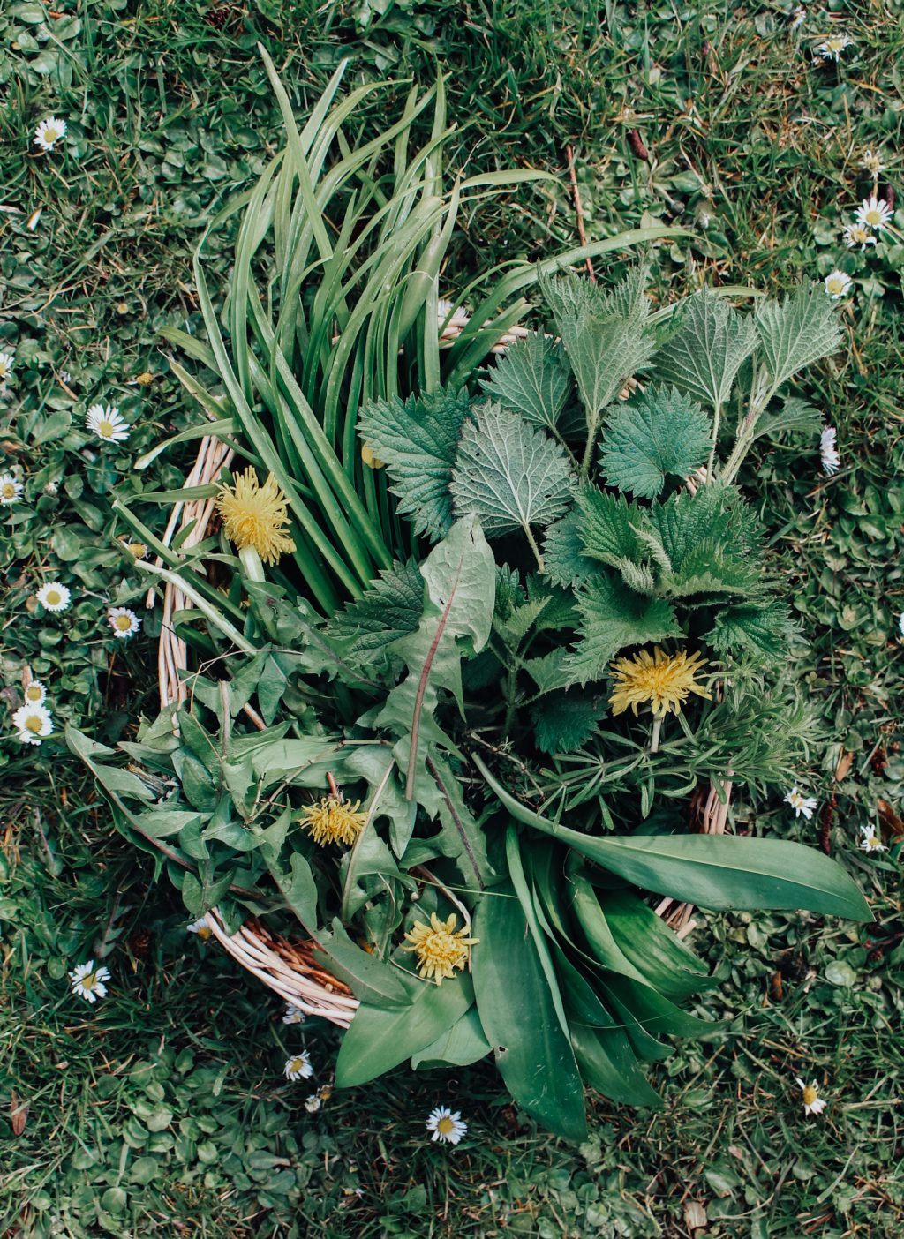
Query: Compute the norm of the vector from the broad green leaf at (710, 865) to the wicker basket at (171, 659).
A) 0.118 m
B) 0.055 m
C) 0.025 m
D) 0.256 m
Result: D
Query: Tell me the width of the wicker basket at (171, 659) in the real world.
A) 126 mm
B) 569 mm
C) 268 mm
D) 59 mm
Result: C
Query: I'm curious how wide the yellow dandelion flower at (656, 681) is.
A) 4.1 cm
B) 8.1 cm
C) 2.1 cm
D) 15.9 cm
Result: A
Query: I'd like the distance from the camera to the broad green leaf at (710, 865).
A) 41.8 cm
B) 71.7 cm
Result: B
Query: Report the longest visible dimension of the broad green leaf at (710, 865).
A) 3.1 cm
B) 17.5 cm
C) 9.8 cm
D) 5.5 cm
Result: B
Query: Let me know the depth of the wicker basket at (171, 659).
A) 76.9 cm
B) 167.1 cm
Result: A
